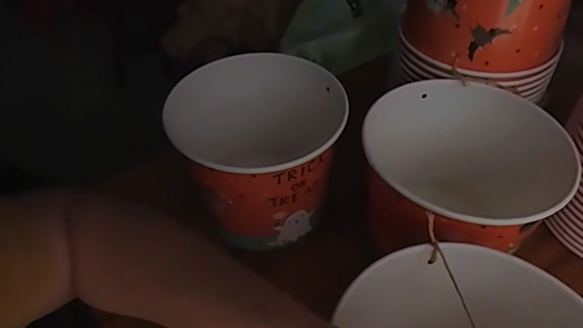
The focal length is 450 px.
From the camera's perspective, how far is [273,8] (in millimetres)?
1088

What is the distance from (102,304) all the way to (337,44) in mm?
720

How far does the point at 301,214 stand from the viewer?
1.381ft

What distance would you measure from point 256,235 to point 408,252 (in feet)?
0.580

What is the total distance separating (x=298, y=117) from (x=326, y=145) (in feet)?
0.498

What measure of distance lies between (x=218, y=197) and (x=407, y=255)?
17.3cm

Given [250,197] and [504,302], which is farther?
[250,197]

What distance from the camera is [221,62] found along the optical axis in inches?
17.34

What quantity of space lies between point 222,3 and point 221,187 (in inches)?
30.08

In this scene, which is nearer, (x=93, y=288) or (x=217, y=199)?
(x=93, y=288)

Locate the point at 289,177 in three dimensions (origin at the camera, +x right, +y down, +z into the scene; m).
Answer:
(-0.002, 0.011, 0.362)

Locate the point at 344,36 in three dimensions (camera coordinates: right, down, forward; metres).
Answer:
(0.105, -0.252, 0.884)

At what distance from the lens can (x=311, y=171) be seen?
1.229ft

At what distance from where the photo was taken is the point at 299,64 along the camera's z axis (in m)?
0.461

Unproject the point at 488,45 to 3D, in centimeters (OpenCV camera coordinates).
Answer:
(17.1, -10.3, 38.9)

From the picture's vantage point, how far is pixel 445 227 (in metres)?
0.321

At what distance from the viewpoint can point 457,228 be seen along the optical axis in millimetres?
319

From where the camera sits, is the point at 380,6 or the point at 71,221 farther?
the point at 380,6

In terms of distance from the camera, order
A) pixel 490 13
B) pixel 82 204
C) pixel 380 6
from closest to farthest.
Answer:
pixel 82 204
pixel 490 13
pixel 380 6

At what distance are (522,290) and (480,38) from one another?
0.218 metres

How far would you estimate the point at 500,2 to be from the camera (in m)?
0.364

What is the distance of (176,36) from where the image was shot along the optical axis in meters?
1.209

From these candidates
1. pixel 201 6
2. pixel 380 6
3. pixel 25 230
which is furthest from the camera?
pixel 201 6
